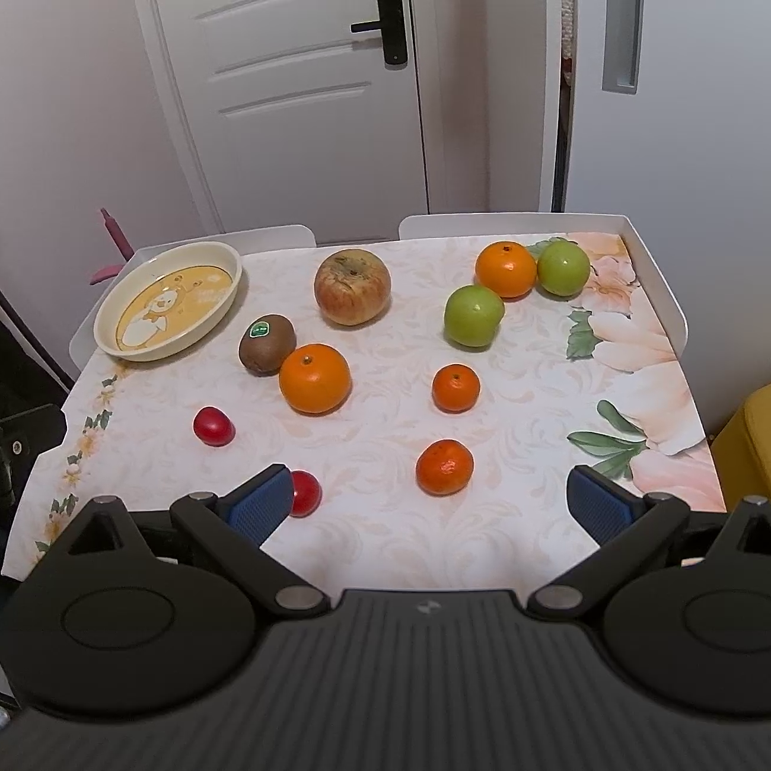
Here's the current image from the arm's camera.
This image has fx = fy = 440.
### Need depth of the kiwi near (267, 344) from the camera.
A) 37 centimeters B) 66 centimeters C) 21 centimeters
A)

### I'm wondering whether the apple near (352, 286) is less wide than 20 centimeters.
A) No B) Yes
B)

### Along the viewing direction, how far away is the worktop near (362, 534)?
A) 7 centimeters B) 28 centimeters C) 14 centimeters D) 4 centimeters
B)

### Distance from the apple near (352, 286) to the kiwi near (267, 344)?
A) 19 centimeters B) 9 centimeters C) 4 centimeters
B)

